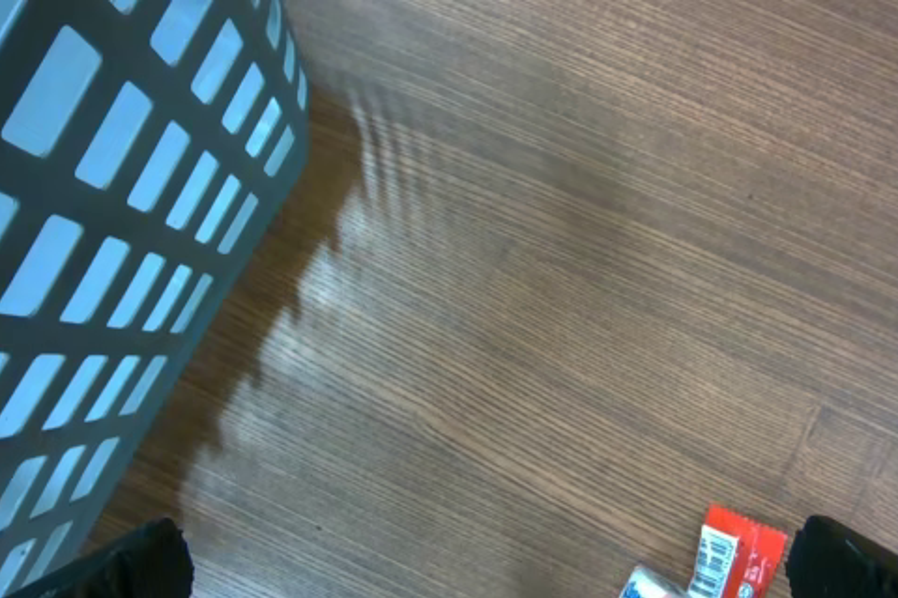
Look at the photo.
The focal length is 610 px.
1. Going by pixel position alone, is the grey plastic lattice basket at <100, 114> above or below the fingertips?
In the picture, the grey plastic lattice basket at <100, 114> is above the fingertips.
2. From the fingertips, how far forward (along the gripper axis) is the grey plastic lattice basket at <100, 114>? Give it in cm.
7.7 centimeters forward.
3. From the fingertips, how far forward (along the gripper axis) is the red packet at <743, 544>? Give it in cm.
13.5 centimeters forward.
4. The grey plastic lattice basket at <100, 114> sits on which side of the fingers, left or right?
From what I can see, left.
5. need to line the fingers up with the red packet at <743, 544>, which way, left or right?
Right, as far as I can tell.
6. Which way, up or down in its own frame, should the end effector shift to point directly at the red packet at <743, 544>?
It's down in the gripper's frame.
